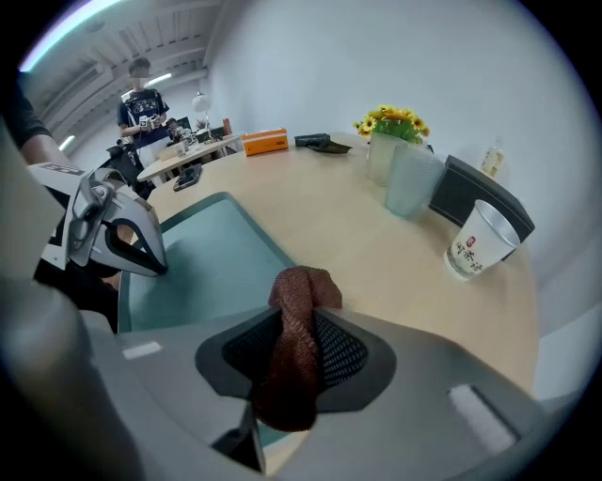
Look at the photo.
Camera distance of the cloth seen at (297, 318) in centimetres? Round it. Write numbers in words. Nine centimetres
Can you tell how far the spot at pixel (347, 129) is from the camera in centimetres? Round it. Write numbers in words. Sixty-nine centimetres
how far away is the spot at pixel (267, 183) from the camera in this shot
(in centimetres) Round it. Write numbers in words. Twenty-nine centimetres
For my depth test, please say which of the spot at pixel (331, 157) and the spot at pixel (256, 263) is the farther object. The spot at pixel (331, 157)
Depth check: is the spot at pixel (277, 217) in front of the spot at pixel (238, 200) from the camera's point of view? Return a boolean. True
